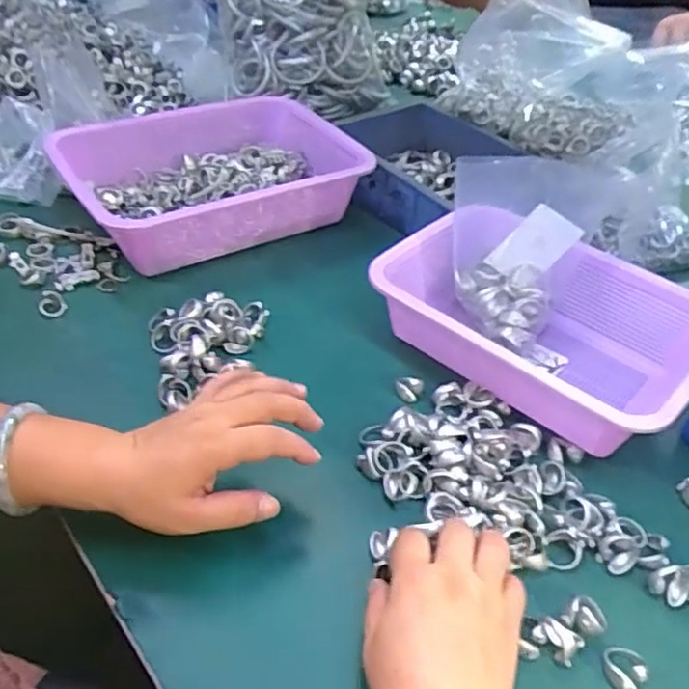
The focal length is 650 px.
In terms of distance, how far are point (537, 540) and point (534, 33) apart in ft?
1.990

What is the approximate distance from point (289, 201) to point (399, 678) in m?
0.507

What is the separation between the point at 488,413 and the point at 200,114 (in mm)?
480

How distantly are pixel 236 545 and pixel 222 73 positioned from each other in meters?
0.707

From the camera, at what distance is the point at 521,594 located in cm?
36.5

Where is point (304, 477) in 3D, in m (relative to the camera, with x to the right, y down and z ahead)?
(-0.030, 0.099, 0.484)

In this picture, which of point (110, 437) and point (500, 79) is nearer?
point (110, 437)

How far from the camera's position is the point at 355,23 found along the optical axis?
2.728ft

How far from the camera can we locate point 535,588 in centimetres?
41.9

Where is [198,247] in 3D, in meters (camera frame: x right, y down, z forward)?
(-0.150, -0.099, 0.665)

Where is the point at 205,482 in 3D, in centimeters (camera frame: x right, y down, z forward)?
(-8.5, 8.4, 39.6)

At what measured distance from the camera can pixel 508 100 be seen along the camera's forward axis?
2.754ft

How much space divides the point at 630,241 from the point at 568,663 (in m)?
0.480

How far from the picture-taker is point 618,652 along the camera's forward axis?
1.290 ft

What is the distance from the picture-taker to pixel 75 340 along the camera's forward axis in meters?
0.570

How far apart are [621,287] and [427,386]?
0.204 m

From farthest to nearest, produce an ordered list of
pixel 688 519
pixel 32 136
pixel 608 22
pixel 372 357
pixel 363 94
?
pixel 363 94
pixel 608 22
pixel 32 136
pixel 372 357
pixel 688 519

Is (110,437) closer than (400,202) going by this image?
Yes

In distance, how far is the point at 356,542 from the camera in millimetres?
440

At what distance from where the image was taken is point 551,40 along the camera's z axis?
2.564 ft

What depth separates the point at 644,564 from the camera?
0.435m

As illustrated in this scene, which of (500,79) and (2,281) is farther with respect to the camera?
(500,79)

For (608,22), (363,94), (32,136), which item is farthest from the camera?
(363,94)
